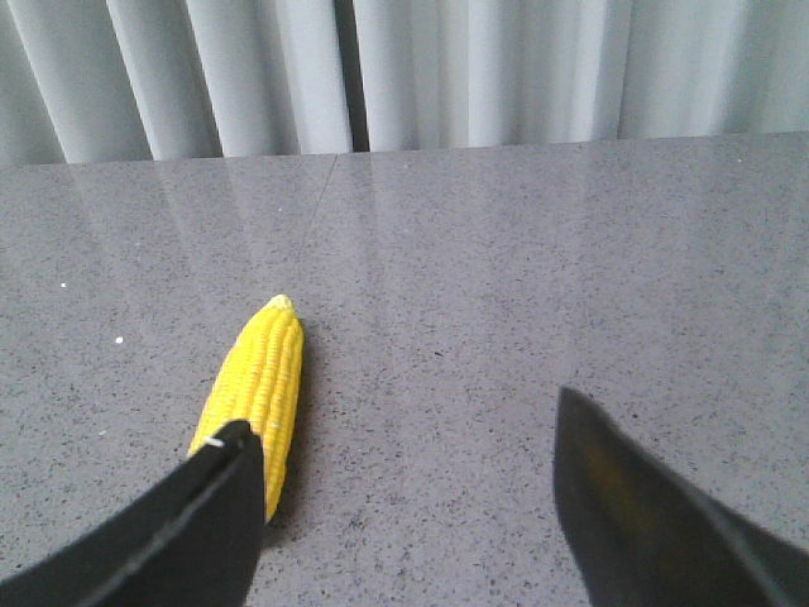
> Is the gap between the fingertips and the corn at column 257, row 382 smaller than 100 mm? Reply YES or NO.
NO.
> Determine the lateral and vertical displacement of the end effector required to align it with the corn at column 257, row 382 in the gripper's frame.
Left by 83 mm and down by 96 mm.
